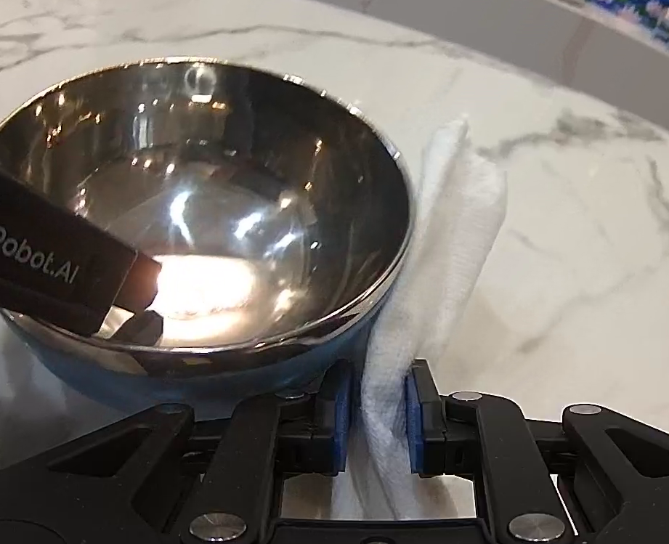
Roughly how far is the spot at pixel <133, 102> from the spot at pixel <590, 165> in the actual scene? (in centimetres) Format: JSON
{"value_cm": 30}
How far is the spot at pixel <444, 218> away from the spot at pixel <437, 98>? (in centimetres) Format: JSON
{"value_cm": 23}
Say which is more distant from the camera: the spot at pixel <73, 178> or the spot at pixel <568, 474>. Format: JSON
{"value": "spot at pixel <73, 178>"}
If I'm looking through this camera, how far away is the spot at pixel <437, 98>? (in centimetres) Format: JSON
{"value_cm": 36}
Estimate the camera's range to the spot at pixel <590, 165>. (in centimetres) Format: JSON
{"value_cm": 34}
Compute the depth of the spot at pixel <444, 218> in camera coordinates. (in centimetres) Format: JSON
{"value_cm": 16}
